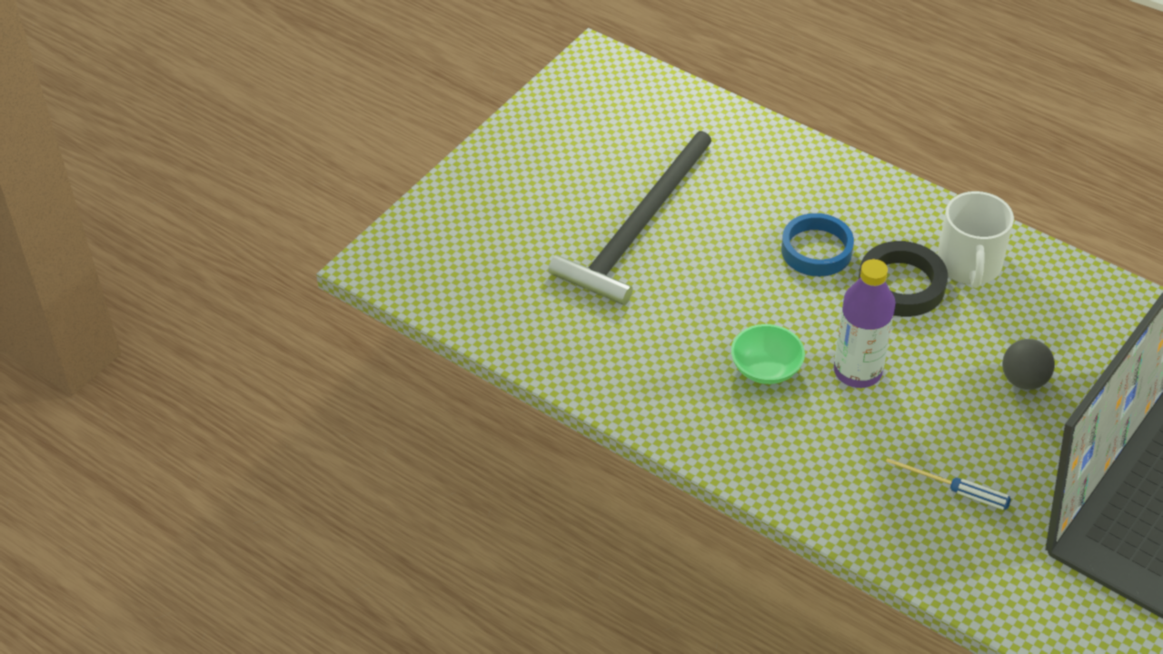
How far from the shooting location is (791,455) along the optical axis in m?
2.165

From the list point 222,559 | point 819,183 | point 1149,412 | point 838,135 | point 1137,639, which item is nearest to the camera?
point 1137,639

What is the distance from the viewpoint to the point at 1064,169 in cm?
339.2

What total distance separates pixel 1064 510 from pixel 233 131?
1.969m

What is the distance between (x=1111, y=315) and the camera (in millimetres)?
2309

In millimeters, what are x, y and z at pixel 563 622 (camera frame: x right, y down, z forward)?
(-27, 445, 2748)

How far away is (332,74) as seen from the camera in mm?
3585

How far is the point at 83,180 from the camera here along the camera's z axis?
3.392 m

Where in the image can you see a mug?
(975, 237)

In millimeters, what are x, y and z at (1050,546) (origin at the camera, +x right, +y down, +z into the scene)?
(527, 247, 2053)

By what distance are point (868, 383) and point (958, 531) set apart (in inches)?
9.06

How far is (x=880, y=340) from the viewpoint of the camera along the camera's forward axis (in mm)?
2173

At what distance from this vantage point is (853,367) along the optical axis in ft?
7.243

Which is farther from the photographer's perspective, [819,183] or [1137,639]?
[819,183]

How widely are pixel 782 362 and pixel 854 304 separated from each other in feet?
0.499

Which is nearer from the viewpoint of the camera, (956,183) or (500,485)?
(500,485)

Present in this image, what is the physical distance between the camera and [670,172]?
2452 millimetres

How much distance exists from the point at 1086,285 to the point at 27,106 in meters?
1.509
